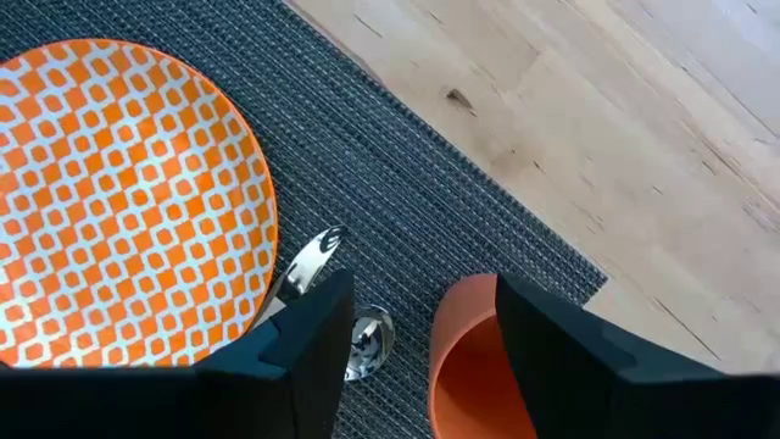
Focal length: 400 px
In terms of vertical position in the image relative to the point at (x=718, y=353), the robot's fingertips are further up.
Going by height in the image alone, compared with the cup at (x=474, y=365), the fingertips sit higher.
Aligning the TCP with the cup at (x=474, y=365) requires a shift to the right.
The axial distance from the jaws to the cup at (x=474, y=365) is 3.7 in.
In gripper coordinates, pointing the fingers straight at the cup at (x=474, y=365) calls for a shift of 1.6 in to the right and 4.2 in down.
